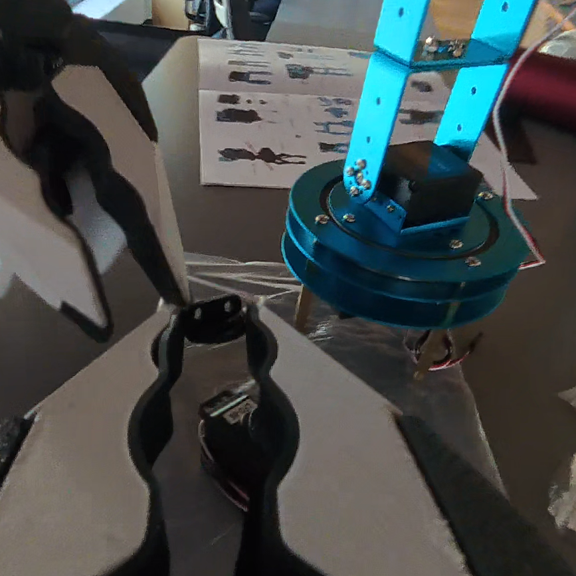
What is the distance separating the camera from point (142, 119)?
0.635ft

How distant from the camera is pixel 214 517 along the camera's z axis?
21.2 centimetres

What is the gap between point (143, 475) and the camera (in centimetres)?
7.8

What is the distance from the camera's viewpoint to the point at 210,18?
294.0 centimetres

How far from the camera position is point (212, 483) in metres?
0.23

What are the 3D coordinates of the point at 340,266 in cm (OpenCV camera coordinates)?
(2.2, -0.7, 26.0)

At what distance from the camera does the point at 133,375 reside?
10.1 centimetres

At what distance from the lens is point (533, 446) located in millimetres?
274

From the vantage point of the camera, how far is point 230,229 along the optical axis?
40.0 cm

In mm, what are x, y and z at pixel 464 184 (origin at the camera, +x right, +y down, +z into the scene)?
(79, -45, 272)

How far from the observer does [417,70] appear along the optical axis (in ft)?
0.79

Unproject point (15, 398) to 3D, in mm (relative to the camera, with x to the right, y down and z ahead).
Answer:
(-135, 56, 244)
